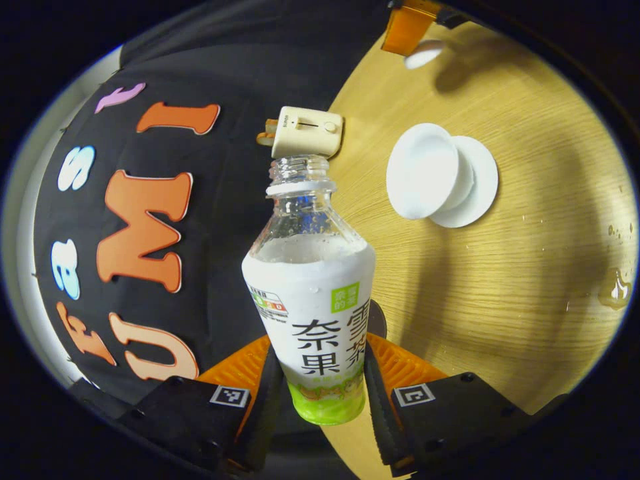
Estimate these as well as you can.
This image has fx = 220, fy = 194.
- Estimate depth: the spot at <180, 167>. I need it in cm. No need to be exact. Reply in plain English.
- In this image, the depth of the spot at <180, 167> is roughly 53 cm.
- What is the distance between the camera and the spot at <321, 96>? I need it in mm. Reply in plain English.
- The z-distance from the camera to the spot at <321, 96> is 653 mm.
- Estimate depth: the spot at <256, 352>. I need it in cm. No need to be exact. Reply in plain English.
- In this image, the depth of the spot at <256, 352> is roughly 10 cm.
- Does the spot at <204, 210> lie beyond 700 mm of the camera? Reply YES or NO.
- NO
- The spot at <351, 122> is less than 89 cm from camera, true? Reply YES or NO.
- YES
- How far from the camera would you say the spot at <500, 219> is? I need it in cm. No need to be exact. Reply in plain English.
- The spot at <500, 219> has a depth from the camera of 13 cm.
